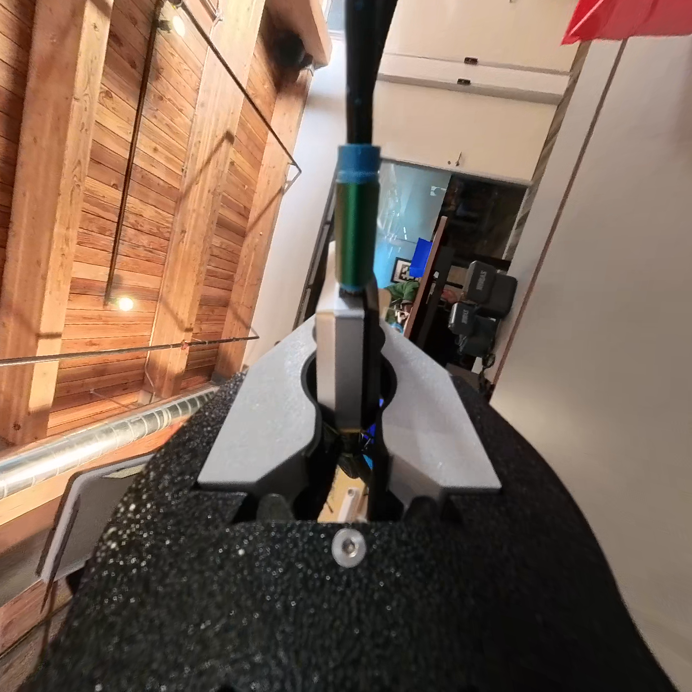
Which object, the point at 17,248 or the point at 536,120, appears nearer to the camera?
the point at 17,248

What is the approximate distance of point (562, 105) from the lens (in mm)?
3241

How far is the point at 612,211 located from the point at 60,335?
2.79 metres

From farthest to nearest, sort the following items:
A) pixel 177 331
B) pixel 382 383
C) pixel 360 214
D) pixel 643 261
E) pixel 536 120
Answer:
pixel 536 120 → pixel 177 331 → pixel 643 261 → pixel 382 383 → pixel 360 214

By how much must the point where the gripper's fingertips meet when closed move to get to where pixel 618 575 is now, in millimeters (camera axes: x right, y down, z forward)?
(163, 152, 21)

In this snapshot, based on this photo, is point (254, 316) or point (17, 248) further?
point (254, 316)

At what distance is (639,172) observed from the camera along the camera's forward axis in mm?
278

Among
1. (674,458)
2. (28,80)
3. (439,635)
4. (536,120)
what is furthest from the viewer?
(536,120)

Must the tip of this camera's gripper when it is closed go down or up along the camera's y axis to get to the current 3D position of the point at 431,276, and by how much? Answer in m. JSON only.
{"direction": "up", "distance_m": 0.404}

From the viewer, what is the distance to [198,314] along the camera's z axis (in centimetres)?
373.5

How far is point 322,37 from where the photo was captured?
139.09 inches

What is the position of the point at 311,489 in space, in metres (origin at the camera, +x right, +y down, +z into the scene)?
(-0.009, 0.040, 0.080)

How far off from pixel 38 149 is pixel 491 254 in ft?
13.88

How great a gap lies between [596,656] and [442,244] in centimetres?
188.6

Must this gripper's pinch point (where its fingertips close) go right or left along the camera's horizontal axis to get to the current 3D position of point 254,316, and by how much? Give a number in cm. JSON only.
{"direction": "left", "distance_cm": 136.9}

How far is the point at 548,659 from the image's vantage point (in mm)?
39

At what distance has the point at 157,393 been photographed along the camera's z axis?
3211 mm

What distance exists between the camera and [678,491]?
0.16 meters

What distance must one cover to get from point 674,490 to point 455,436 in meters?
0.18

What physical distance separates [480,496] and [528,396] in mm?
351

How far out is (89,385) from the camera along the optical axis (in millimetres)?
2668

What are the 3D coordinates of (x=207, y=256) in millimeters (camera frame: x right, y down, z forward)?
(-1457, -938, 3052)

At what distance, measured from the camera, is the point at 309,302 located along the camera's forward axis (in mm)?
4281

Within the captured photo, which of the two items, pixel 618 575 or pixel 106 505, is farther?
pixel 106 505

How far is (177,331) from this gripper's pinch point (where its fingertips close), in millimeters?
3458

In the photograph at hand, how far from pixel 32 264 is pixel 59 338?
1.605 feet

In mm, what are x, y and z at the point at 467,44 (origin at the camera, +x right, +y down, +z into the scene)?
(1470, -3648, 3509)
